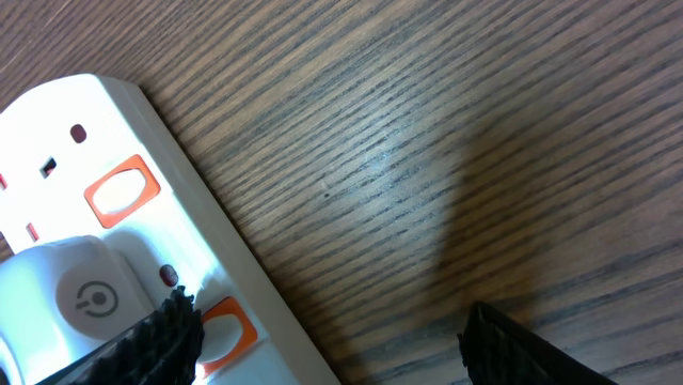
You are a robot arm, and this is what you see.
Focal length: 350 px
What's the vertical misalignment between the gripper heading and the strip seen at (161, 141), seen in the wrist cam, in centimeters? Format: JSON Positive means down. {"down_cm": -3.8}
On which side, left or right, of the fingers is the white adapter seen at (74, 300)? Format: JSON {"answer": "left"}
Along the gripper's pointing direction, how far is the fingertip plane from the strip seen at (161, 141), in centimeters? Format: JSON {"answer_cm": 4.2}
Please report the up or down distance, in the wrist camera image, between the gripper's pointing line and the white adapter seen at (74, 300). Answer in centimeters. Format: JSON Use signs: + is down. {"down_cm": -1.6}
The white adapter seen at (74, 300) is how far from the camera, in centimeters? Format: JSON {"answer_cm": 7.9}
